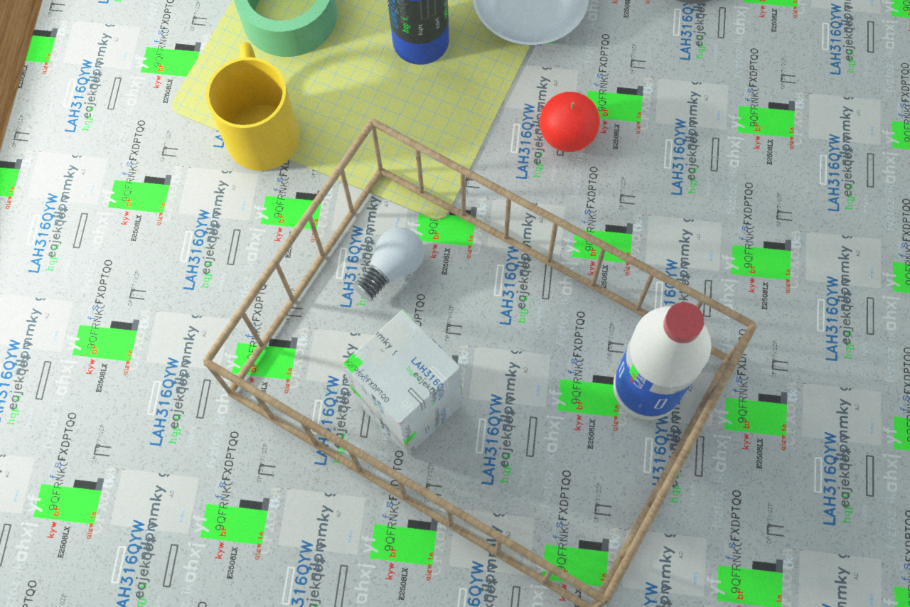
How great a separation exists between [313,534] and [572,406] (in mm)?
268

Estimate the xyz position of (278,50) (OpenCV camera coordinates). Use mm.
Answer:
(-185, -264, 1187)

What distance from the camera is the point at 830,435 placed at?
1.059 meters

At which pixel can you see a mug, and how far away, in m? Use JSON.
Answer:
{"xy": [250, 103], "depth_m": 1.166}

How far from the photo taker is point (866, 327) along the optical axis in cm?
109.3

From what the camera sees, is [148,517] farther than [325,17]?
No

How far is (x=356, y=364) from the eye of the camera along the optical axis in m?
0.952

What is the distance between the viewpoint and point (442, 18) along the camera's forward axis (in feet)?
3.717

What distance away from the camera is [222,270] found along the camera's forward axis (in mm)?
1121

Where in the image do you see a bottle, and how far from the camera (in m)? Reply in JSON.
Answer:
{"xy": [662, 360], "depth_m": 0.919}

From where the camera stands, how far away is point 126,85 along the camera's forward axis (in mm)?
1191

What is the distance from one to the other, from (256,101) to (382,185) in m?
0.159

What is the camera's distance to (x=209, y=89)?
1.081 m

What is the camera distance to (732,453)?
105.4 centimetres

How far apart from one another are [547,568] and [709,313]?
32.5cm

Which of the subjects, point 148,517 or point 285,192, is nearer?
point 148,517

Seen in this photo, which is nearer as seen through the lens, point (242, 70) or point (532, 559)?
point (532, 559)

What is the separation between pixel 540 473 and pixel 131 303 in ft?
1.410

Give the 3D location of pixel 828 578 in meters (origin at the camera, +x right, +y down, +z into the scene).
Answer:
(0.334, 0.246, 1.016)
